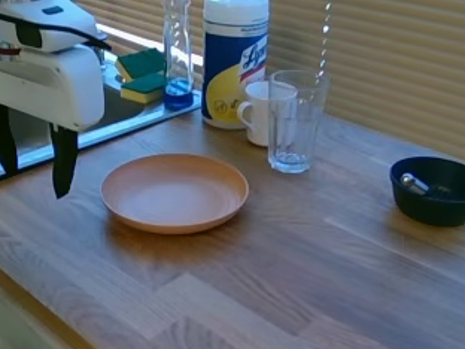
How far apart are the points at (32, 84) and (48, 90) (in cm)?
2.3
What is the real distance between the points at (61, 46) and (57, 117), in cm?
7.7
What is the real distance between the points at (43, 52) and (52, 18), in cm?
3.2
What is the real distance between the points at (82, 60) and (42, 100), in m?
0.065
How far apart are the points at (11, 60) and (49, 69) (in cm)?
5.6
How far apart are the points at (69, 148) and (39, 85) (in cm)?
7.5
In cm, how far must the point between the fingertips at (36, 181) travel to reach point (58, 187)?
5.2
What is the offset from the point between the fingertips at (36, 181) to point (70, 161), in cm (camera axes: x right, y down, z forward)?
4.8, -1.9, -4.3
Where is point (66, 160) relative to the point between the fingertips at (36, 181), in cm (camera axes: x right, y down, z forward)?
4.5, -1.9, -5.1
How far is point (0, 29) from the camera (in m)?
0.541
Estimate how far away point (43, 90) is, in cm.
57.6
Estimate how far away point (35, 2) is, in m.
0.542
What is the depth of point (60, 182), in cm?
63.8
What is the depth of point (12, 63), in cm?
59.0
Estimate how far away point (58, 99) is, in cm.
56.8
